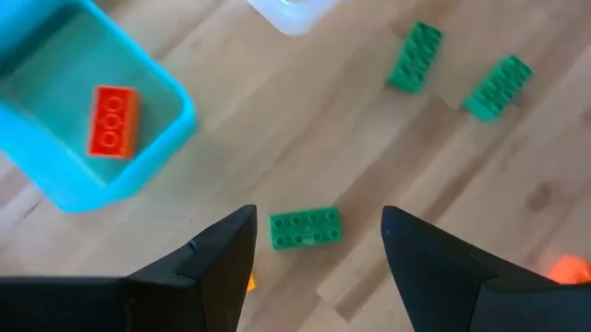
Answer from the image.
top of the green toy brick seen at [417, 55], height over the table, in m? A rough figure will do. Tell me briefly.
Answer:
It reaches 0.02 meters.
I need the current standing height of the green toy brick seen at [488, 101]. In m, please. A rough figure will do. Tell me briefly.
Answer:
Its top is 0.02 meters up.
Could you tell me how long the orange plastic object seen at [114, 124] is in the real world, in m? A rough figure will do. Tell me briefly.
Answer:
It's about 0.06 meters long.
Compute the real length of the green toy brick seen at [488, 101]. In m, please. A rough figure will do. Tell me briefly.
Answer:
Approximately 0.07 meters.
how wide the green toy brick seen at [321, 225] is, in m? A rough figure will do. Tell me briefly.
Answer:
The green toy brick seen at [321, 225]: about 0.03 meters.
